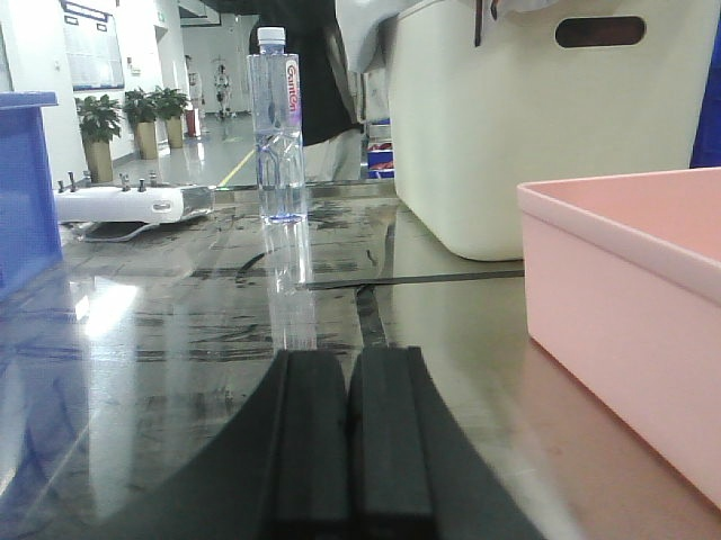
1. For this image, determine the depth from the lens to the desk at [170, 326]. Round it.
40 cm
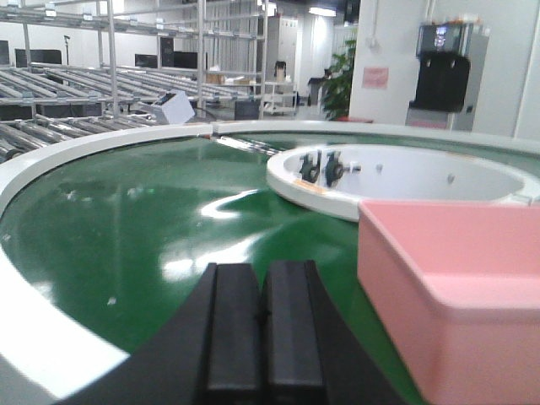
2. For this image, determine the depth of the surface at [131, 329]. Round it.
40 cm
